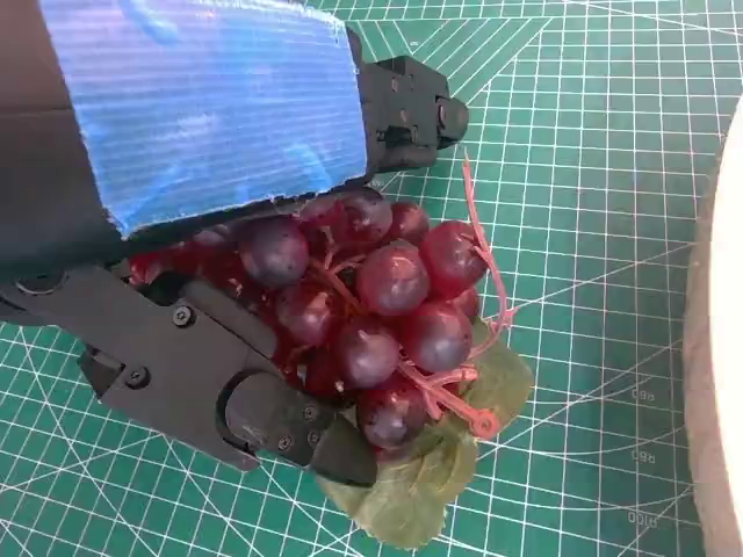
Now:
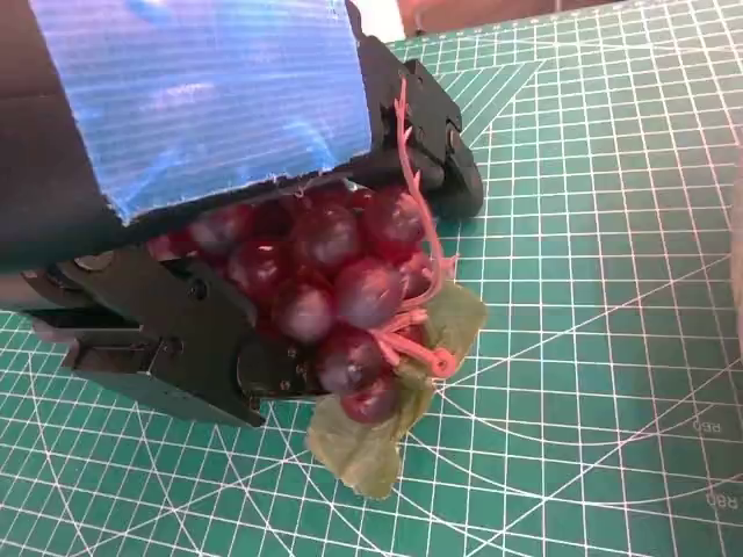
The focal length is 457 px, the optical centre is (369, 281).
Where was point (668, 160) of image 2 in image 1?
[653, 143]
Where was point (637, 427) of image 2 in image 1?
[585, 391]
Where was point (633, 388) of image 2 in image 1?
[587, 357]
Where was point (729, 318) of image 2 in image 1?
[680, 301]
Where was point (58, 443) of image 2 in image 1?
[44, 364]
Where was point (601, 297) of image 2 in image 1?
[572, 272]
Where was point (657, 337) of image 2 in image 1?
[615, 313]
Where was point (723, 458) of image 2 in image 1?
[651, 423]
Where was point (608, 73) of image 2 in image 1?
[612, 42]
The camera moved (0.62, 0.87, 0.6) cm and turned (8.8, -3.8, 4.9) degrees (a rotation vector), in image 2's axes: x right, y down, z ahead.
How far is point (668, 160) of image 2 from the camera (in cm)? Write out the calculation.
Same point in image 1: (653, 143)
Lens distortion: small
With the camera's turn undone = (653, 143) rotated by (-8.8, 3.8, -4.9) degrees = (675, 188)
Disparity in y = 188 - 160 = 28 px
Pixels from centre = 188 - 281 = -93 px
Depth = (focal length * move down - pixels from centre * move ahead) / disparity = (457 * 0.87 - (-93) * 0.6) / 28 = (397.59 - (-55.8)) / 28 = 453.39 / 28 = 16.2 cm
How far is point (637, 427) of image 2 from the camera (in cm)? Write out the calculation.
Same point in image 1: (585, 391)
Lens distortion: small
With the camera's turn undone = (585, 391) rotated by (-8.8, 3.8, -4.9) degrees = (648, 452)
Disparity in y = 452 - 427 = 25 px
Pixels from centre = 452 - 281 = 171 px
Depth = (focal length * move down - pixels from centre * move ahead) / disparity = (457 * 0.87 - 171 * 0.6) / 25 = (397.59 - 102.6) / 25 = 294.99 / 25 = 11.8 cm
